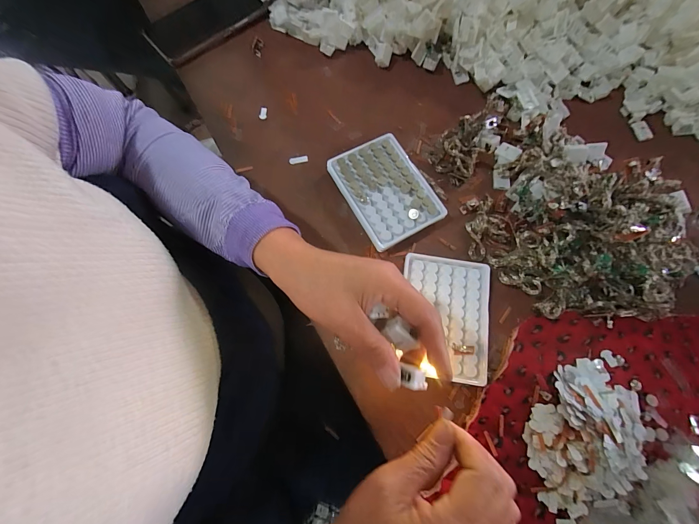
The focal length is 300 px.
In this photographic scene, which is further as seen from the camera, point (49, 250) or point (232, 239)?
point (232, 239)

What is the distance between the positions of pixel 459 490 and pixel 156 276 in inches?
10.31

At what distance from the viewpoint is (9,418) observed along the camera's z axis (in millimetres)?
150

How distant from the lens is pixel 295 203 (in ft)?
1.26

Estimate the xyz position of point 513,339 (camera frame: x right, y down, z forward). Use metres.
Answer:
(0.176, 0.083, 0.328)

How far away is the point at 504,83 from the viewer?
42.2cm

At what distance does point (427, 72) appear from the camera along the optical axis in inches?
17.34

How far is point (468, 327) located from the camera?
12.98 inches

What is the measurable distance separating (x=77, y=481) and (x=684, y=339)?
540mm

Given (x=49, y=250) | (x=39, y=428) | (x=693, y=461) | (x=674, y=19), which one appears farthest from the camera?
(x=674, y=19)

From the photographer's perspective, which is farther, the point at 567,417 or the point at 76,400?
the point at 567,417

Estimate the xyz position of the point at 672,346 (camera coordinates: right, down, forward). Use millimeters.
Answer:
(350, 91, 330)

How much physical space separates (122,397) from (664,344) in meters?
0.50

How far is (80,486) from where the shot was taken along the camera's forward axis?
0.16 m

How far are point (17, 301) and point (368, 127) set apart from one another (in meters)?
0.37

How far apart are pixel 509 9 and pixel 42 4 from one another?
96.1 centimetres

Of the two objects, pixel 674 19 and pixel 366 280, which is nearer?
pixel 366 280

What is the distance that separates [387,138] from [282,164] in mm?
139

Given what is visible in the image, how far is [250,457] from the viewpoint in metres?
0.38

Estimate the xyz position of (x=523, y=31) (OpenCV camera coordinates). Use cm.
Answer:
(23.7, -31.5, 41.5)

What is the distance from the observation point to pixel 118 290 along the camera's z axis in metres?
0.21

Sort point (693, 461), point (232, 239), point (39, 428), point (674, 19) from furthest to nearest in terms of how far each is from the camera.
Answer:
1. point (674, 19)
2. point (693, 461)
3. point (232, 239)
4. point (39, 428)

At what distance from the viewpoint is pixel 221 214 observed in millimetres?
258
